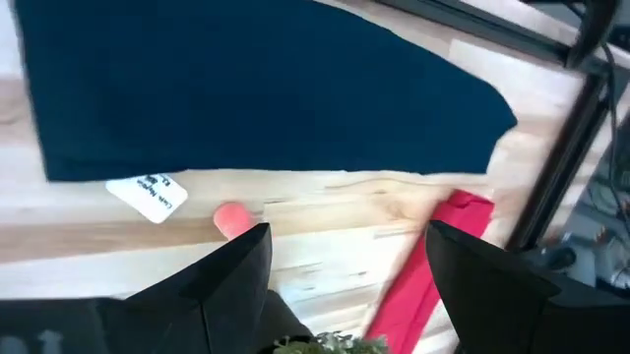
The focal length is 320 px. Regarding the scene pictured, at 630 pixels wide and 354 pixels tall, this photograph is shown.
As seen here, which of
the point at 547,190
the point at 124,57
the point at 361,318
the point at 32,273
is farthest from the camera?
the point at 547,190

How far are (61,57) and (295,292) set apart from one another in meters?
0.30

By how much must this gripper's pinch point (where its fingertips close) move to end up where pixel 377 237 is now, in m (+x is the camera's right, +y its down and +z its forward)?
(0.064, 0.052, 0.290)

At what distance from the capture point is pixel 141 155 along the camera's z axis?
231mm

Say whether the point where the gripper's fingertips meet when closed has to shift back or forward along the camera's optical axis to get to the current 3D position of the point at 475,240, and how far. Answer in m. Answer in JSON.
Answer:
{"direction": "back", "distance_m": 0.020}

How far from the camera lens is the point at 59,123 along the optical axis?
20.1 cm

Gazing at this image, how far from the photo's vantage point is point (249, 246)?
8.5 cm

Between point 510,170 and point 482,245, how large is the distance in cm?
46.7

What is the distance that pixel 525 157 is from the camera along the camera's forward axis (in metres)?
0.49

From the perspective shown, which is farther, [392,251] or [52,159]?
[392,251]

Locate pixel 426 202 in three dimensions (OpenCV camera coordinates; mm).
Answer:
(141, 28, 415)

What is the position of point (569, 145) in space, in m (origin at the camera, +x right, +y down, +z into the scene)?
(0.416, -0.059, 0.522)

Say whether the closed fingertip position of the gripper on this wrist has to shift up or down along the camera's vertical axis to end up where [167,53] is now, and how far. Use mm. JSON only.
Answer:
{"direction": "up", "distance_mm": 104}

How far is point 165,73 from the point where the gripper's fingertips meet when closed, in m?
0.18

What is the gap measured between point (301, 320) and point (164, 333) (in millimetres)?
385

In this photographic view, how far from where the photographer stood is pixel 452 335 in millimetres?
643

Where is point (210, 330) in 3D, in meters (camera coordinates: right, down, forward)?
(-0.021, 0.029, 0.061)

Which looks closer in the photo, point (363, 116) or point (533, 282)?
point (533, 282)

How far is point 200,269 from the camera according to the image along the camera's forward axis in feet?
0.23

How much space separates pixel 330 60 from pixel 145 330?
257 millimetres

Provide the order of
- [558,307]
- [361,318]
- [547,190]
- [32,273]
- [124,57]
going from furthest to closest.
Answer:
[547,190] > [361,318] > [32,273] > [124,57] > [558,307]

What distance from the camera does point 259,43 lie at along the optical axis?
0.777 ft

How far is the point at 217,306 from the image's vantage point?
0.06 metres

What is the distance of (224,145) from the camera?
258mm

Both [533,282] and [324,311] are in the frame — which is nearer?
[533,282]

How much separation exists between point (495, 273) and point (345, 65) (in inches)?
9.37

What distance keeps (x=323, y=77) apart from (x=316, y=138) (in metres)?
0.06
